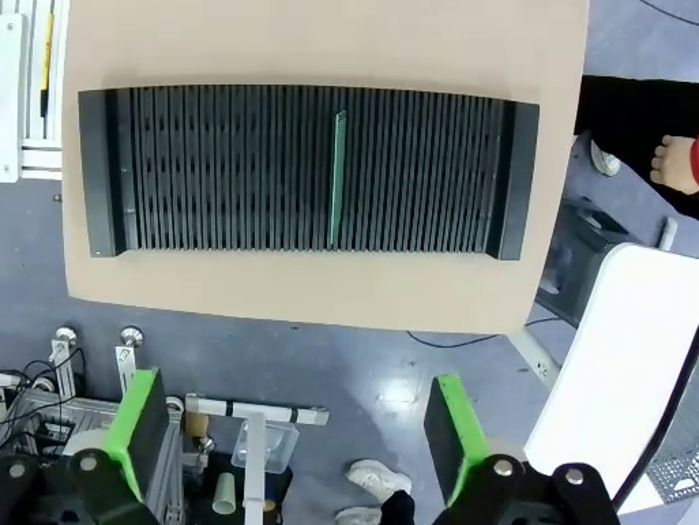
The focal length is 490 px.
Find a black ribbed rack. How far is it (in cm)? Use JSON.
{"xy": [207, 169], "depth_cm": 50.4}
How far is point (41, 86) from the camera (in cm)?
60.0
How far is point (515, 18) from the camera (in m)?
0.471
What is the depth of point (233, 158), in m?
0.499
